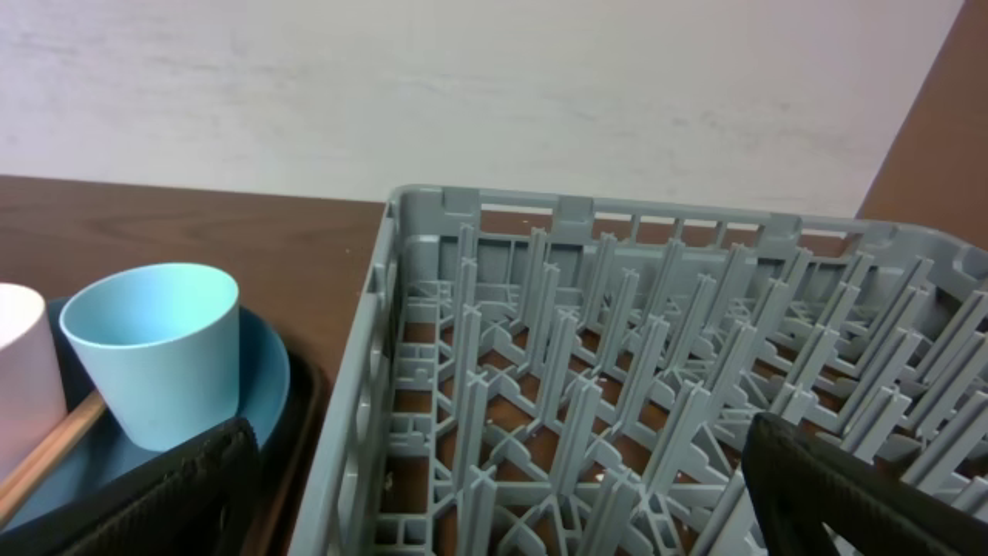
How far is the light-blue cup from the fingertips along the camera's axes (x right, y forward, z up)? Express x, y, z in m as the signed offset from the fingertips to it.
(-0.190, 0.183, 0.008)

